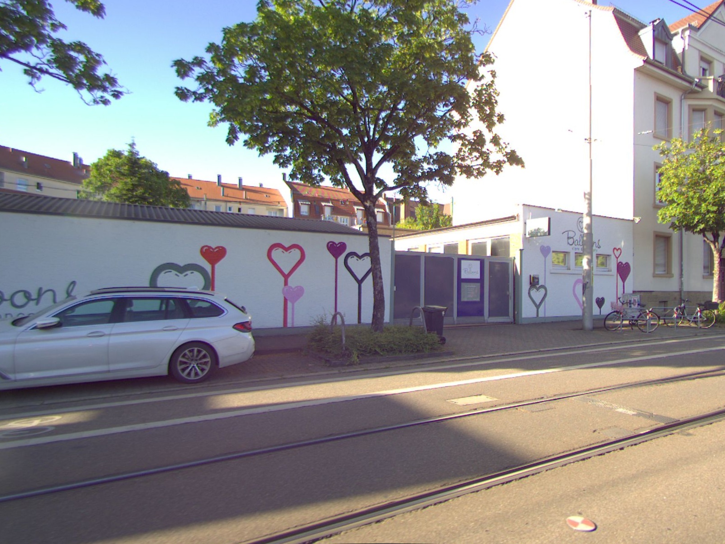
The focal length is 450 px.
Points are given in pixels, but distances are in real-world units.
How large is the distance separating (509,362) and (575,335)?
18.1 feet

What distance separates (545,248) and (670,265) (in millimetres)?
9155

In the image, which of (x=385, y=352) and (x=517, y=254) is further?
(x=517, y=254)

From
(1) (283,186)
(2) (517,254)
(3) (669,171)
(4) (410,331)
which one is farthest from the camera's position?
(1) (283,186)

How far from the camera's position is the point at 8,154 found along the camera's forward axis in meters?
55.1

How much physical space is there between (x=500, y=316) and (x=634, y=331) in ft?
14.1

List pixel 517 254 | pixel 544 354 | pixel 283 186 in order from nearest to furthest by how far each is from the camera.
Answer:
1. pixel 544 354
2. pixel 517 254
3. pixel 283 186

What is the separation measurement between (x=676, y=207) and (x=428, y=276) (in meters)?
10.9

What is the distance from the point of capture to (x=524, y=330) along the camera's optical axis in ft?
44.5

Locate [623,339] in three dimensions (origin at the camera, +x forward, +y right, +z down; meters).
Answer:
(12.26, 7.41, 1.83)

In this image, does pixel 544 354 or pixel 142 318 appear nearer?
pixel 142 318

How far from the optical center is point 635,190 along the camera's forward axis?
19.7 m

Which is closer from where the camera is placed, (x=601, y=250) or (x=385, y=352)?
(x=385, y=352)

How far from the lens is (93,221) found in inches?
393

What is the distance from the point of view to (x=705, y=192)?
16626 mm

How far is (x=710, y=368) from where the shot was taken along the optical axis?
25.3 feet

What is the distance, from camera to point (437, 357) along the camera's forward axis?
31.4 ft

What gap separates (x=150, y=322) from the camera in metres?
7.20

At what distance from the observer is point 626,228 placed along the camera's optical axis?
1927 centimetres

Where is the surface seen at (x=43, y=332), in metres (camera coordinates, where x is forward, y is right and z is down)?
(6.57, -4.50, 0.83)

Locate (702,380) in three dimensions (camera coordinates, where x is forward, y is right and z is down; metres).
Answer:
(6.73, 5.35, 1.64)

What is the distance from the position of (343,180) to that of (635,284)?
52.3ft

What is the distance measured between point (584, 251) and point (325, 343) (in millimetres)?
10109
